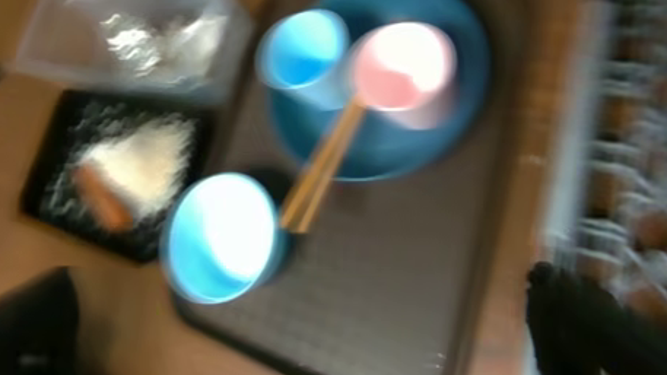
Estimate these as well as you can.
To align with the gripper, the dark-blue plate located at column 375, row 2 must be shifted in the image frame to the left.
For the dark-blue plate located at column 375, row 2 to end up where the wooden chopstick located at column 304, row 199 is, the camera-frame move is 7.2 centimeters to the left, 19.6 centimeters down and 1.1 centimeters back.
